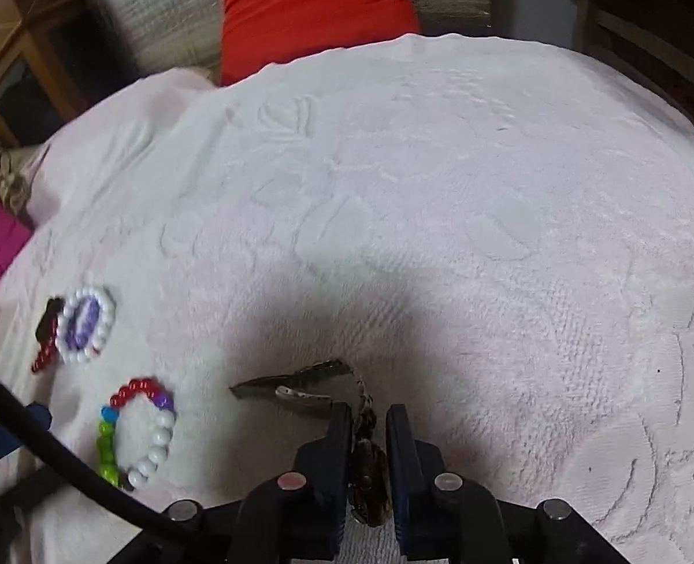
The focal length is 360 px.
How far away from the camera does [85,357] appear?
0.660 ft

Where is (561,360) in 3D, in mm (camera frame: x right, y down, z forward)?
(93, 32, 130)

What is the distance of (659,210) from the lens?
0.162 metres

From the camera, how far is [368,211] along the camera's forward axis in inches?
8.15

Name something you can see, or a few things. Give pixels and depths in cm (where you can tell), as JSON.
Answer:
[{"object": "black cable", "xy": [40, 433]}, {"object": "metal watch", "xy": [300, 384], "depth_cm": 15.2}]

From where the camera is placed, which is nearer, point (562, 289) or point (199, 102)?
point (562, 289)

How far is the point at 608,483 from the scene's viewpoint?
9.4cm

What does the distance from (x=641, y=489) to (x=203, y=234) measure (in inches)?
11.20

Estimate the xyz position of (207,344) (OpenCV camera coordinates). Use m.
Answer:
(-0.075, 0.032, 0.178)

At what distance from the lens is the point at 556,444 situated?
11.1cm

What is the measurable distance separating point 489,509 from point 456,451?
62 millimetres

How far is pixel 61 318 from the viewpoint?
0.704ft

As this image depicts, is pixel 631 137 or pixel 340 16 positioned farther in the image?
pixel 340 16

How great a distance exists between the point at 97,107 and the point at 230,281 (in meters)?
0.685

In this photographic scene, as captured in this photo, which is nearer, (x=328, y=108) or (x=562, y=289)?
(x=562, y=289)

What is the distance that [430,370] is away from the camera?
144 millimetres

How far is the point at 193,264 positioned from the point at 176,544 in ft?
0.612

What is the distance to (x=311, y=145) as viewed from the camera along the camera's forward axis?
0.877 feet
